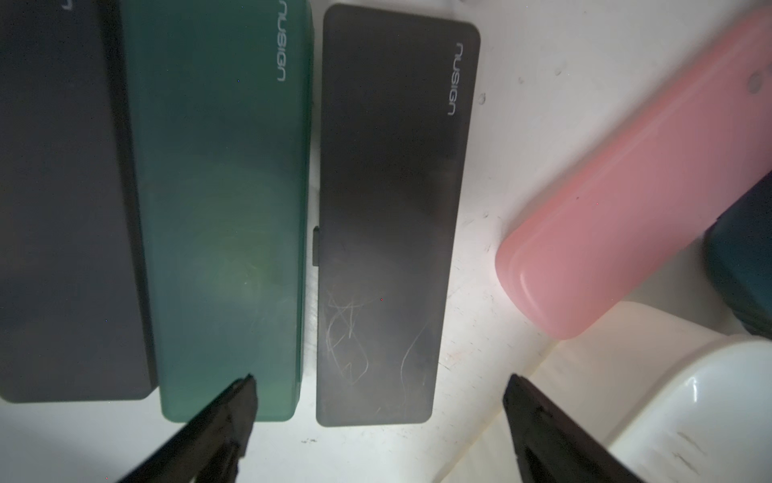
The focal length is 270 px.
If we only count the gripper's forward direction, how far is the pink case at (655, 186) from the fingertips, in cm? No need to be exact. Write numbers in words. Nine centimetres
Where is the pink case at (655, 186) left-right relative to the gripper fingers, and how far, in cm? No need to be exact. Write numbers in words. Right: sixteen centimetres
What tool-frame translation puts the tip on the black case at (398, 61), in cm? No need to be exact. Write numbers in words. Right: one centimetre, then up: ten centimetres, then forward: seven centimetres
